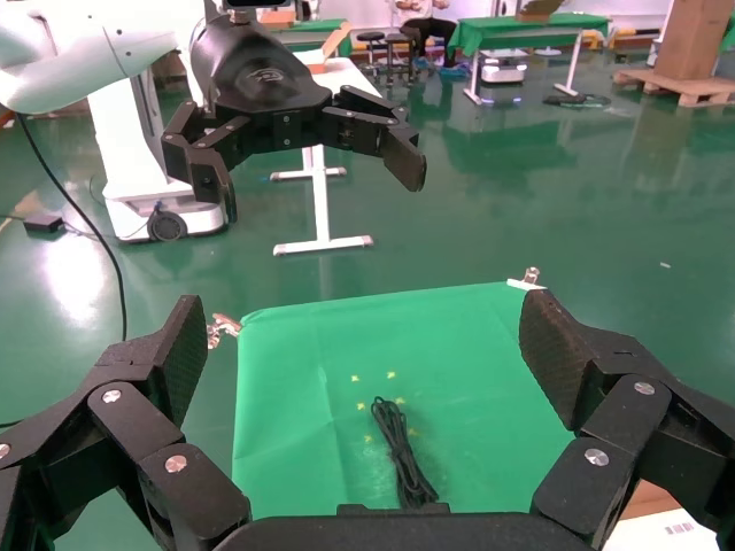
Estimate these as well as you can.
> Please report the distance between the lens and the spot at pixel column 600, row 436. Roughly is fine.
9 cm
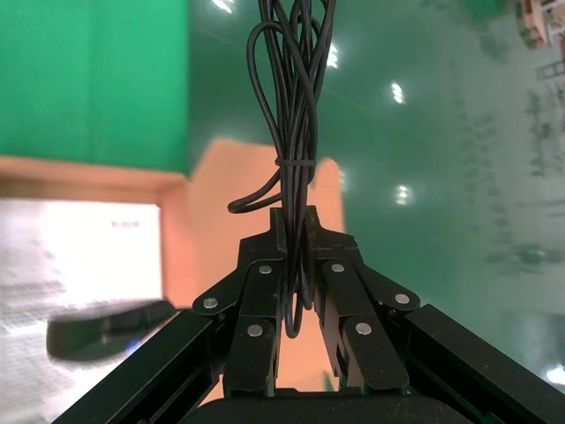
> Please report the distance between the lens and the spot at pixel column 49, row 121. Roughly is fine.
36 cm
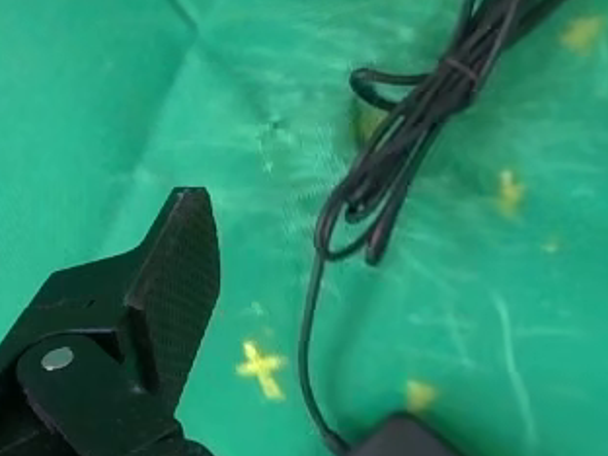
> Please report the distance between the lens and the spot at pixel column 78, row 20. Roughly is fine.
25 cm
